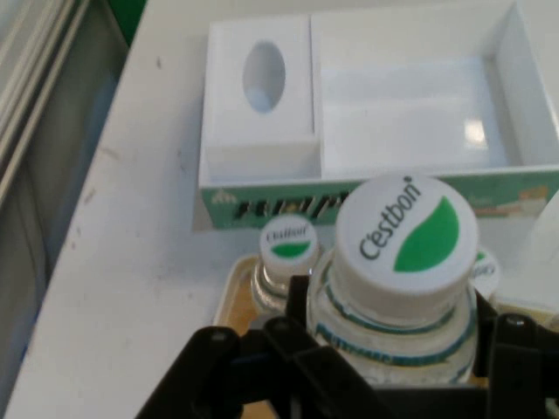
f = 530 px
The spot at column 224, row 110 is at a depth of 477 millimeters.
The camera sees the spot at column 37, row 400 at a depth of 445 millimeters.
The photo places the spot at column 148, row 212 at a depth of 525 millimeters.
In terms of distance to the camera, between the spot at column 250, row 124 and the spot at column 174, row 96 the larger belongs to the spot at column 174, row 96.
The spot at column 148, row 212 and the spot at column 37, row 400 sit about 190 millimeters from each other.
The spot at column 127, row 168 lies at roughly 555 millimeters from the camera.
